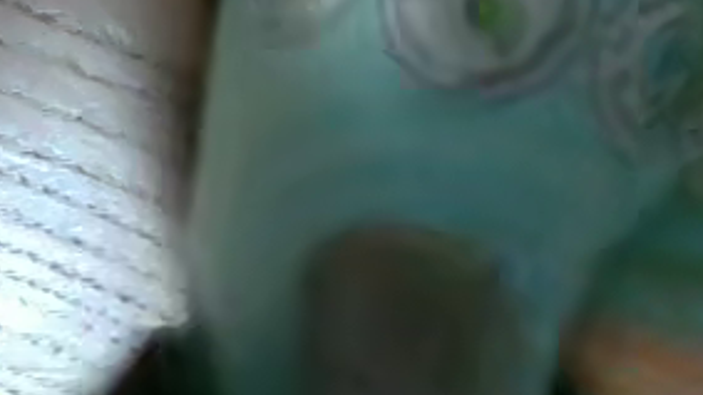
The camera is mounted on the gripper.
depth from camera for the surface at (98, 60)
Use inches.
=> 4 inches
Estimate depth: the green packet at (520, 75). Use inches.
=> 3 inches
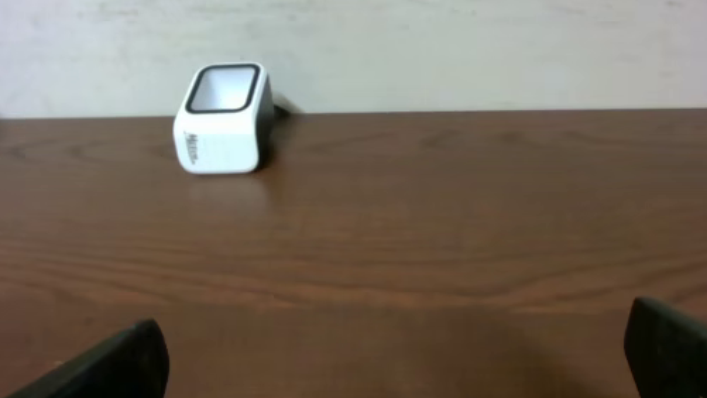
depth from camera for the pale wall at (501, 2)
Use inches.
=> 19 inches
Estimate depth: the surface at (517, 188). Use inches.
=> 17 inches
